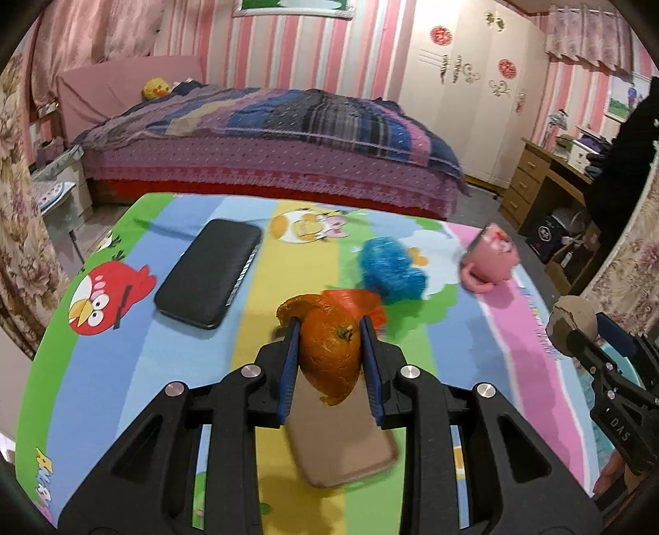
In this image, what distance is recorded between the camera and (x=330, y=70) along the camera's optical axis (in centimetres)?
219.2

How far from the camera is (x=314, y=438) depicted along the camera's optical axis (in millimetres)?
159

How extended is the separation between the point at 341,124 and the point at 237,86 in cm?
231.5

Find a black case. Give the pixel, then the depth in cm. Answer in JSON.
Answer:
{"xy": [210, 271], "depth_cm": 25.3}

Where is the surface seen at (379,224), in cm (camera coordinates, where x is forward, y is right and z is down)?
(37.1, 7.5, -5.5)

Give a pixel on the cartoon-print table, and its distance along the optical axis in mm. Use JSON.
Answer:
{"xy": [123, 370], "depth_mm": 162}

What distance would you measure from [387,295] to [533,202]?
2.014 metres

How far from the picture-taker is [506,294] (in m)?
0.310

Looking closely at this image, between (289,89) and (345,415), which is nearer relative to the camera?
(345,415)

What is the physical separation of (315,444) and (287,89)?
9.985 feet

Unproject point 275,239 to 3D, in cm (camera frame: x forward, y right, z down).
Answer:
(32.6, -7.0, -2.9)

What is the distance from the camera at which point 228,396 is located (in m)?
0.061

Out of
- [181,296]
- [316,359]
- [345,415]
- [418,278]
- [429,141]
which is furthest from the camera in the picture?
[429,141]

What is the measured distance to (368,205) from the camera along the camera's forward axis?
1070 millimetres

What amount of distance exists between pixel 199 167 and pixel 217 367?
1.050 m

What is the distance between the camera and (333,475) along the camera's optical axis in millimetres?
136

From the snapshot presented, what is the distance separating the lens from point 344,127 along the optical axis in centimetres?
91.3

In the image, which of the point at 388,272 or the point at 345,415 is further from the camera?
the point at 388,272

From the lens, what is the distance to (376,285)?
9.71 inches
